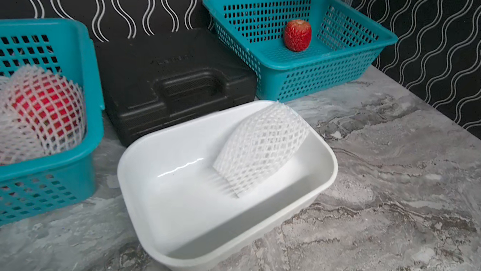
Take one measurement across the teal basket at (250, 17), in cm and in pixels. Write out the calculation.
Physical size ≈ 33.2 cm
Opposite edges: (232, 49), (395, 41)
Size in the image = √((395 - 232)² + (49 - 41)²) = 163 px
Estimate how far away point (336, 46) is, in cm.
64.1
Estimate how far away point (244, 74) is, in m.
0.40
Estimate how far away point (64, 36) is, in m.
0.34
